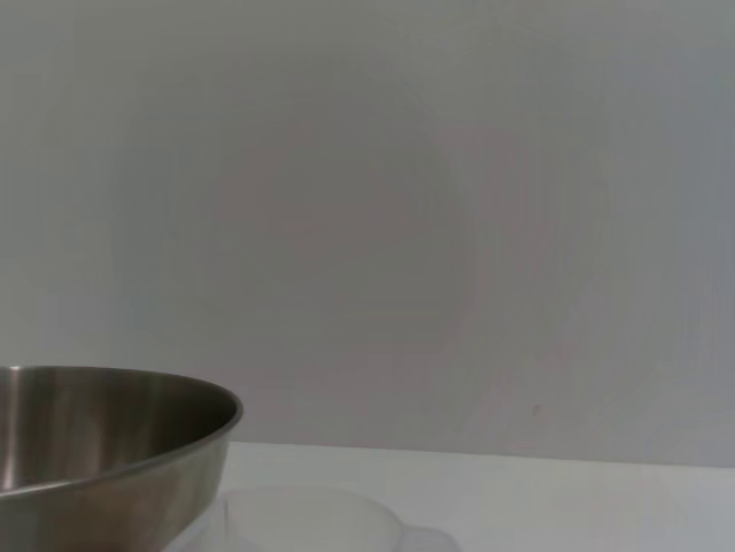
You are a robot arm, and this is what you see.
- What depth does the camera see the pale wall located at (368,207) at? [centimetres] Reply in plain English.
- Roughly 53.5 cm.
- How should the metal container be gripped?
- Pinch it by the rim.
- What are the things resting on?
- They are on a plain white surface in front of a wall.
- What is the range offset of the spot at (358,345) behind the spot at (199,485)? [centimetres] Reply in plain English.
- Depth difference is 29.1 cm.
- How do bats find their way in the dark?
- Many bats make high-pitched calls and listen for the echoes.
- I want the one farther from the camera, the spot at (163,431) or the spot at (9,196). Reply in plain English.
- The spot at (9,196) is more distant.
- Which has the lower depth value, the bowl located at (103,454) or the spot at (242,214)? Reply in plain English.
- It looks like the bowl located at (103,454) is nearer.
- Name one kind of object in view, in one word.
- Bowl
